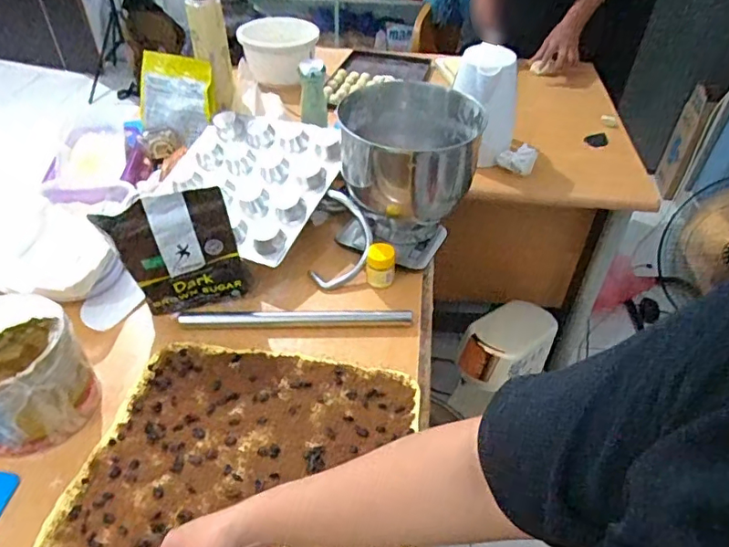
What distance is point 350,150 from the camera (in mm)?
889

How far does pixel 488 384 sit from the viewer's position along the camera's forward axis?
3.833ft

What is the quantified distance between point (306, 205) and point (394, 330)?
26.0cm

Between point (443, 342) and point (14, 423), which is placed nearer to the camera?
point (14, 423)

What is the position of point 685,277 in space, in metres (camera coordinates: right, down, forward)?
(1.064, 0.012, 1.774)

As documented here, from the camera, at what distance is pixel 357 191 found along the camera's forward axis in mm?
861

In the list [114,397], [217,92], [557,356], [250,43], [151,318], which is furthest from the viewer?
[557,356]

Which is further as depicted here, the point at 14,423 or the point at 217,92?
the point at 217,92

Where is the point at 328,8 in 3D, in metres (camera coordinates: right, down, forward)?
(-0.177, -1.287, 2.656)

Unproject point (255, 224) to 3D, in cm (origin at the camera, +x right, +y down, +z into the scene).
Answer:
(-17.8, -8.1, 88.6)

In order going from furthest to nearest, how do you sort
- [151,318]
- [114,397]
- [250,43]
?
[250,43] → [151,318] → [114,397]

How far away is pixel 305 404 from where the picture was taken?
0.703m

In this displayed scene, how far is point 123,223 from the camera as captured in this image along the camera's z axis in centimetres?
71.0

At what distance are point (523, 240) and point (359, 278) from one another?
53.1 cm

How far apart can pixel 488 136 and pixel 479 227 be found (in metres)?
0.247

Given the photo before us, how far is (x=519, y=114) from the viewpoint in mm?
1210

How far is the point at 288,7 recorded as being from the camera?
2.663m

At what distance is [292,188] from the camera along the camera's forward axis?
0.899 meters

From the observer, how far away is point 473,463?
0.392 metres

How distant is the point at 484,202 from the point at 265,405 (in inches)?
24.90

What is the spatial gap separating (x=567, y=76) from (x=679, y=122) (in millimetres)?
910

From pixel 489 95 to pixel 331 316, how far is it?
65.5 cm
